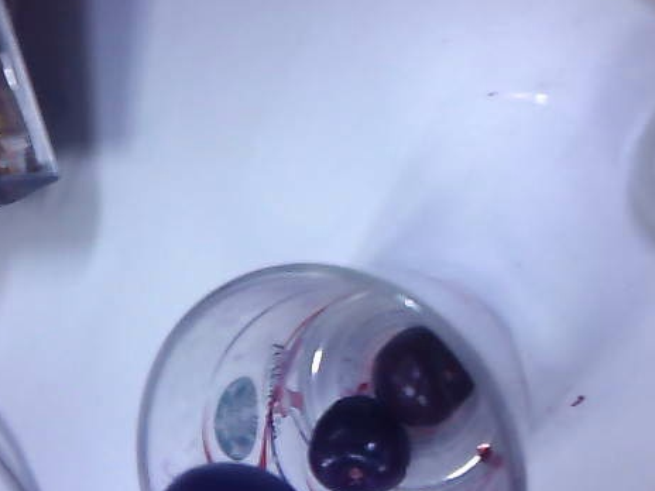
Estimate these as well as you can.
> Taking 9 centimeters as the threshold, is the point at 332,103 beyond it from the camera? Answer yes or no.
Yes.
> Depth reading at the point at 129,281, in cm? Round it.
25
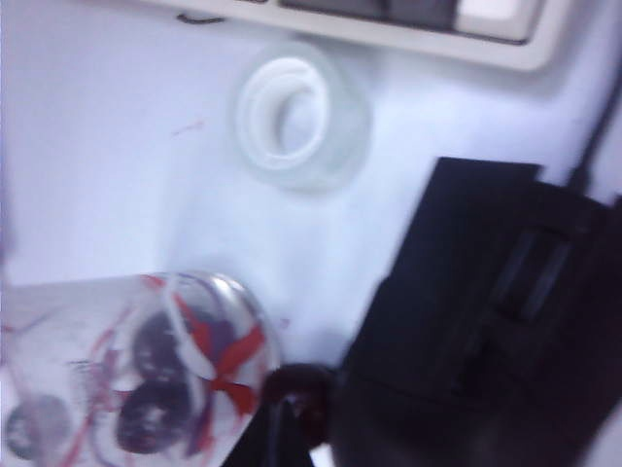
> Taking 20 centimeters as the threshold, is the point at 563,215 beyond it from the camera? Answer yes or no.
No.
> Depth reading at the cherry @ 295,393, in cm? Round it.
14
